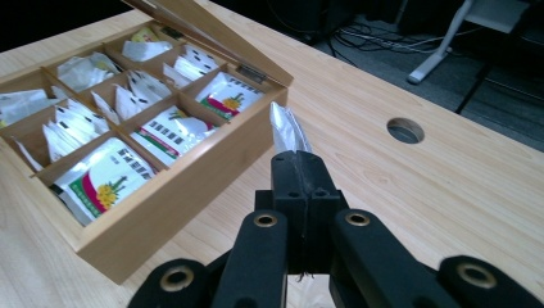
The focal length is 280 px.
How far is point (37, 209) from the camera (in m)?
0.271
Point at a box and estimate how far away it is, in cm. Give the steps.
Position in the image: (119, 240)
Edges: (44, 197), (228, 28)
Apparent size = √((228 − 44)² + (197 − 28)²) = 250 px
Physical size ≈ 18.0 cm
Depth = focal length × physical size ÷ apparent size = 280 × 18.0 ÷ 250 = 20.2 cm
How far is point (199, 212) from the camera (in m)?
0.278
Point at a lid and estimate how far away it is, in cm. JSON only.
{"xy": [225, 41], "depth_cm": 21.6}
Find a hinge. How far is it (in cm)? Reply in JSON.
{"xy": [252, 73], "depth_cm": 31.0}
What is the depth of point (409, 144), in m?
0.356
